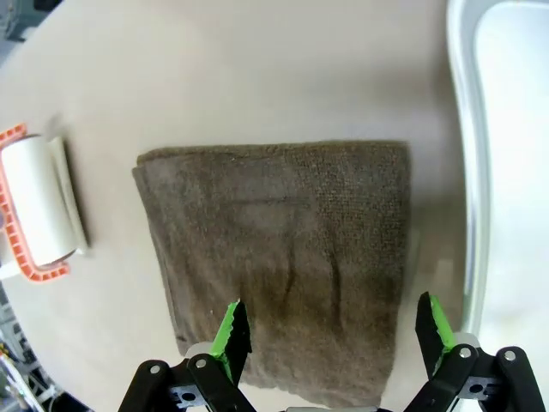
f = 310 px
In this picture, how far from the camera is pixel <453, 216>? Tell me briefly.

I'd estimate 0.128 m.

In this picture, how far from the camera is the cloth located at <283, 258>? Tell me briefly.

I'd estimate 0.164 m.

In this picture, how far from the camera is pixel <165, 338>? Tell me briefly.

I'd estimate 0.241 m.

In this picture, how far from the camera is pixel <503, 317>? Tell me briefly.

I'd estimate 0.128 m.

